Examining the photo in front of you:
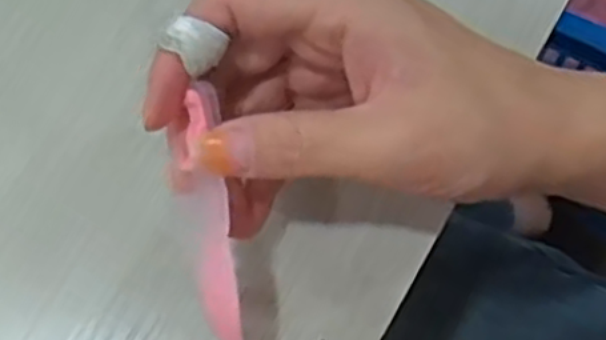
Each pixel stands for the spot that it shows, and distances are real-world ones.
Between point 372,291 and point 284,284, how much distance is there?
0.03m

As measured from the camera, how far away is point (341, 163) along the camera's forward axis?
241 mm

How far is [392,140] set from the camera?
239 mm

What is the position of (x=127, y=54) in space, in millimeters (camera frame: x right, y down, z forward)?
(-66, -44, 323)

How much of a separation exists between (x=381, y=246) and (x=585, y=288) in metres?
0.18

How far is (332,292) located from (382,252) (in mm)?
22

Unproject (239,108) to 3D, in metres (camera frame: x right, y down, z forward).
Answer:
(-0.021, -0.020, 0.279)

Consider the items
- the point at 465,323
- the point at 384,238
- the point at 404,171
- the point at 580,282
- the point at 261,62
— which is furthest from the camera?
the point at 580,282

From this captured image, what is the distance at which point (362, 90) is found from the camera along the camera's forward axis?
0.25 metres

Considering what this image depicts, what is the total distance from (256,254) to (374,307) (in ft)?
0.14

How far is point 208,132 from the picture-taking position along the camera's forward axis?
0.25 meters

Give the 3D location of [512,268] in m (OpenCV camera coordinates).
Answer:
(0.100, 0.047, 0.425)

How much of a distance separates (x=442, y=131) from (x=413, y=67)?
0.02m

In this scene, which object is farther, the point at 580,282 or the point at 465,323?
the point at 580,282

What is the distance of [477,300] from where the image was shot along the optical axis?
40.2cm

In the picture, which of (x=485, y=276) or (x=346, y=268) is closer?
(x=346, y=268)

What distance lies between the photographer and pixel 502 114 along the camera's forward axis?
9.68 inches

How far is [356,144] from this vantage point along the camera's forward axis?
240 millimetres

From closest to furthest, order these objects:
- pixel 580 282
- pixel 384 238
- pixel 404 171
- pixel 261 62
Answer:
pixel 404 171 → pixel 261 62 → pixel 384 238 → pixel 580 282

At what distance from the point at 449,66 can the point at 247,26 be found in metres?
0.06

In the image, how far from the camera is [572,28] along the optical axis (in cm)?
70.3

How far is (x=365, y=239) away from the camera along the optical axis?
297mm

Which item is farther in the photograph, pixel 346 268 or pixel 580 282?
pixel 580 282
